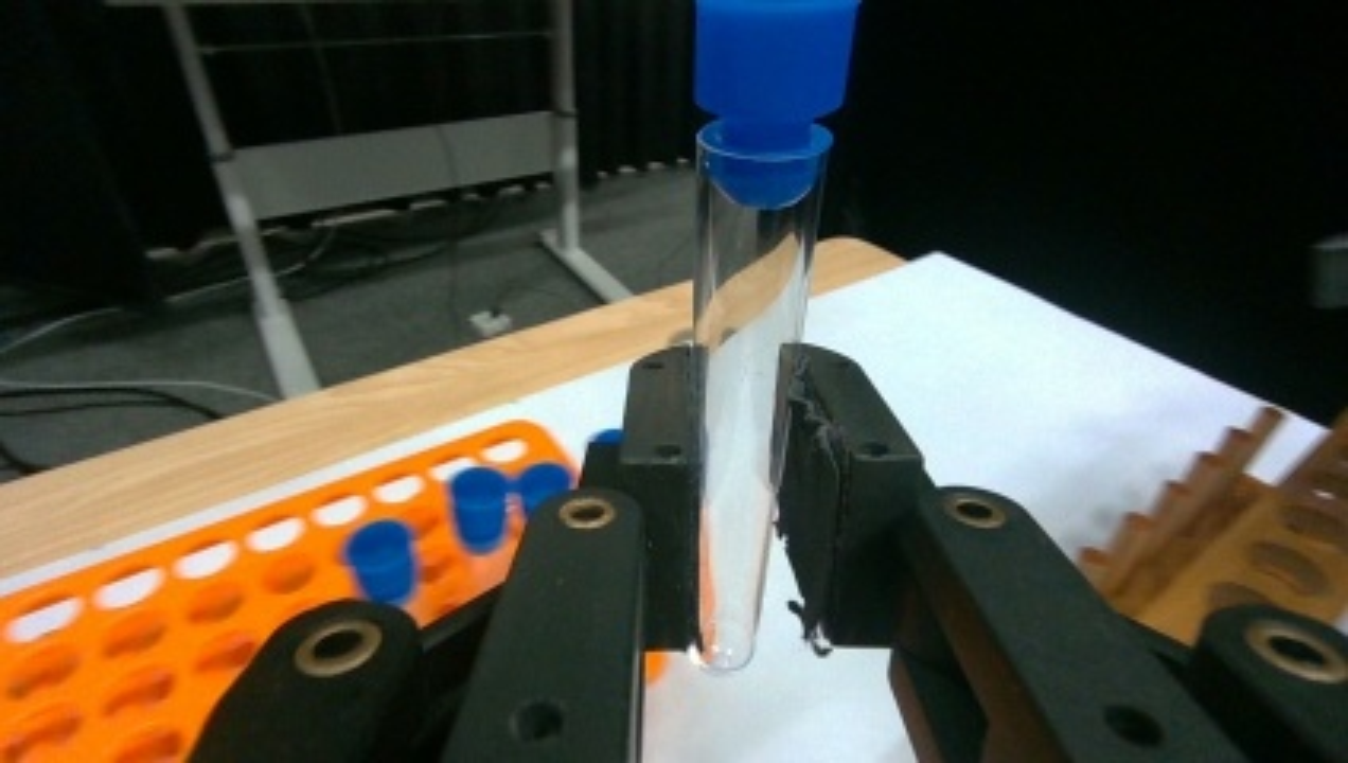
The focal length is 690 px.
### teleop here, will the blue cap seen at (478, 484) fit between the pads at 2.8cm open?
yes

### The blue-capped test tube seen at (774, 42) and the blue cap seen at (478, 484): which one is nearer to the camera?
That would be the blue-capped test tube.

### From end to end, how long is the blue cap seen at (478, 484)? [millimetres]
Around 22mm long.

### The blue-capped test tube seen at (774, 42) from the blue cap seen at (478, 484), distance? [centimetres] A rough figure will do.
I'd say 15cm.

